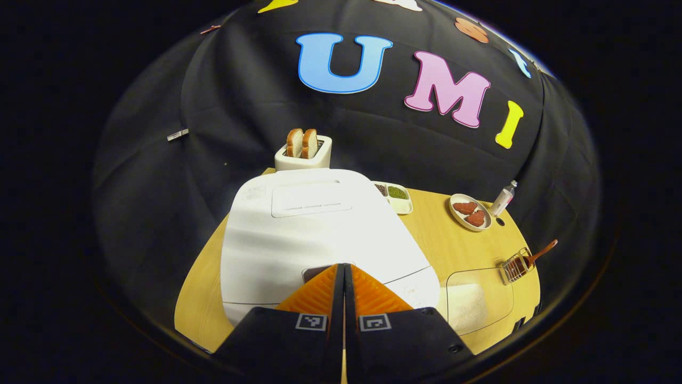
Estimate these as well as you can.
The camera sees pixel <312, 135> at a depth of 16.4 inches.
Seen from the camera, pixel <359, 225> lies at a depth of 7.3 inches.
distance from pixel <341, 290> to pixel <447, 275> is roughly 15.2 inches
The camera depth at pixel <447, 275> is 12.8 inches.
Looking through the camera, pixel <341, 290> is about 3.8 inches away.
Seen from the camera, pixel <268, 236> lies at a depth of 6.2 inches.
